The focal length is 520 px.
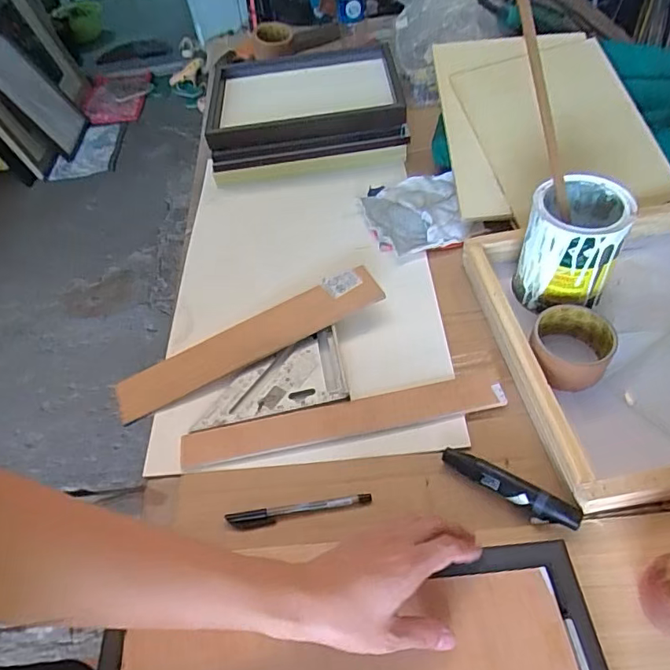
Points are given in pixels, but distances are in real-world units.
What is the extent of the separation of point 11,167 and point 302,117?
2.183 metres

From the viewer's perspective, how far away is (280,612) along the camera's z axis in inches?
13.91

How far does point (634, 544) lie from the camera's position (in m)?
0.466

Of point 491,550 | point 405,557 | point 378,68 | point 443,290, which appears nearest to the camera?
point 405,557

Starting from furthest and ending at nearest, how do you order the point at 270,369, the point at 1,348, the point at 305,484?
the point at 1,348, the point at 270,369, the point at 305,484

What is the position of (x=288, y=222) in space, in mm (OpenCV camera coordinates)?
(-73, -178, 823)

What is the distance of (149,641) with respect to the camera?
424 mm

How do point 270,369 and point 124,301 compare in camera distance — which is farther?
point 124,301

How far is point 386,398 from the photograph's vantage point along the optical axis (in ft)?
1.910

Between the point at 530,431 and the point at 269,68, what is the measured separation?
2.665ft

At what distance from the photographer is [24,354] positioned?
5.790 feet

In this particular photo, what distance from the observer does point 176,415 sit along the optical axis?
59.8 centimetres

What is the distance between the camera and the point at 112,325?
177.5 centimetres

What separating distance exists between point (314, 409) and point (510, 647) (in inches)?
11.28

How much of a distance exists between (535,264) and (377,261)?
0.674 feet

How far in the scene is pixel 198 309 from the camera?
27.06 inches

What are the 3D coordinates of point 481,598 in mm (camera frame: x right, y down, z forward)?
(121, 216, 429)

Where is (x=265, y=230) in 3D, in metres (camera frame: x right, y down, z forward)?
(-0.109, -0.164, 0.820)

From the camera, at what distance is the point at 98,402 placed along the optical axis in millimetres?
1590

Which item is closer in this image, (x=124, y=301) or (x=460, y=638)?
(x=460, y=638)

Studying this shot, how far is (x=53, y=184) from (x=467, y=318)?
2.450 metres

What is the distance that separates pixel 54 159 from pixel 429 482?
8.480 ft

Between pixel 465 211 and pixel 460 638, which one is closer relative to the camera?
pixel 460 638
